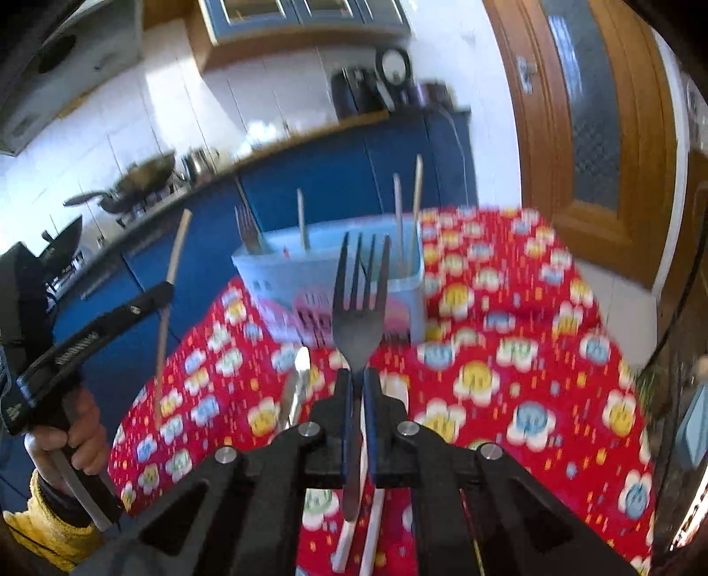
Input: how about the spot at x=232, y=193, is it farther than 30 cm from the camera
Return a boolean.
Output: true
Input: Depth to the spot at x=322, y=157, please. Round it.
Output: 76 cm
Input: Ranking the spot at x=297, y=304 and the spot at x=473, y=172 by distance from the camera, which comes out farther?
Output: the spot at x=473, y=172
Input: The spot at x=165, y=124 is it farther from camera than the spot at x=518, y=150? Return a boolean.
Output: false
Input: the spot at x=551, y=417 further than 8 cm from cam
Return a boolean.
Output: true
